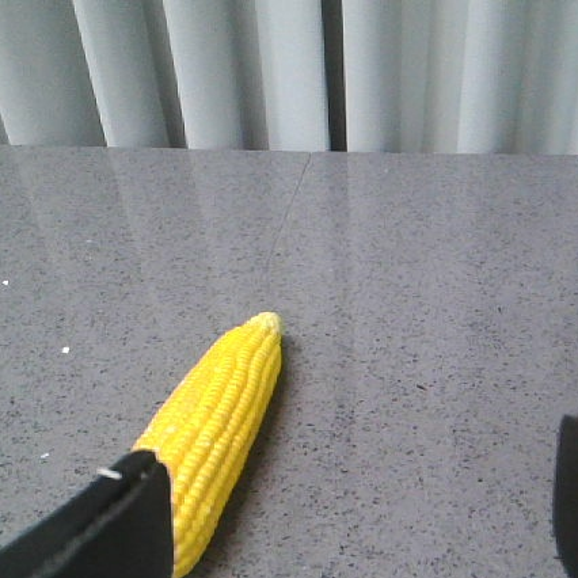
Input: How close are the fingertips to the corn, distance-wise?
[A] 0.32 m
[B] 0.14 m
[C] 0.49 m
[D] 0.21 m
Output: D
